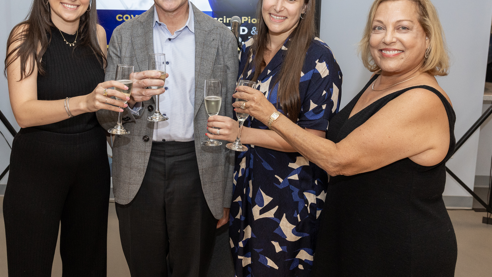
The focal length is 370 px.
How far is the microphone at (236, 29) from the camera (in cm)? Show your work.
Edges: (237, 16), (237, 42)
True span parallel to the image plane ≈ 18.6 cm
Span in pixels = 42 - 16 = 26 px
Distance = focal length · true span / span in pixels = 370 · 18.6 / 26 = 264.7 cm
